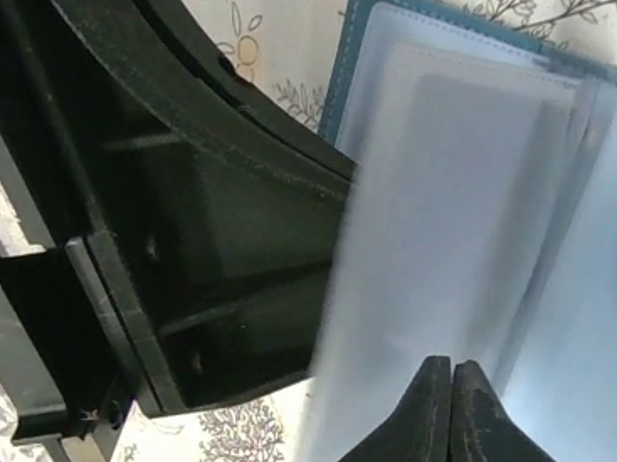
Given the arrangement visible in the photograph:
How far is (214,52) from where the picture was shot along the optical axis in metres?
0.166

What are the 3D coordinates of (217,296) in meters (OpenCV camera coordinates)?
(-0.019, 0.014, 0.162)

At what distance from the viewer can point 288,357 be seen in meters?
0.172

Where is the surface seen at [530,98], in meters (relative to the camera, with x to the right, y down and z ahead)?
(0.045, -0.027, 0.143)

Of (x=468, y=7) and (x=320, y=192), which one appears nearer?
(x=320, y=192)

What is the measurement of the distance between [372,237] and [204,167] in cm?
3.7

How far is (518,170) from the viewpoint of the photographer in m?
0.148

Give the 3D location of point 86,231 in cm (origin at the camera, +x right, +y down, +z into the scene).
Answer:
(-3.9, 0.0, 14.3)

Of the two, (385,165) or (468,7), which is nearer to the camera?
(385,165)

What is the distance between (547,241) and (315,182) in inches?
2.28

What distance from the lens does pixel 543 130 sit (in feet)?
0.485

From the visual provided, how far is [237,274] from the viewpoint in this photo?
0.165 metres

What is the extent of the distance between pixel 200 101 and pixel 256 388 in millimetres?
64

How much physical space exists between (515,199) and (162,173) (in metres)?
0.072

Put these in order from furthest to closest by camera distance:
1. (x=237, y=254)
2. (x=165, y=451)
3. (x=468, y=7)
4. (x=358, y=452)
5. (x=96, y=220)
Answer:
(x=165, y=451)
(x=468, y=7)
(x=237, y=254)
(x=96, y=220)
(x=358, y=452)

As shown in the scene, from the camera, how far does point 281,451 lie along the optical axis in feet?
0.824

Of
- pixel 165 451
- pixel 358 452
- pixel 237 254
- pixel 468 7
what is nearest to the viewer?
pixel 358 452

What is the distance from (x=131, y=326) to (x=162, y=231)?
0.067ft

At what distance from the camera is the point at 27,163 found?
131mm

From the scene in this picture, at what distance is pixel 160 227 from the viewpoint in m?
0.158

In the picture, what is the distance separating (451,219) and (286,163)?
3.6cm

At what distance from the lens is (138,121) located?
0.474ft

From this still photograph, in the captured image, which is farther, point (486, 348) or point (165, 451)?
point (165, 451)
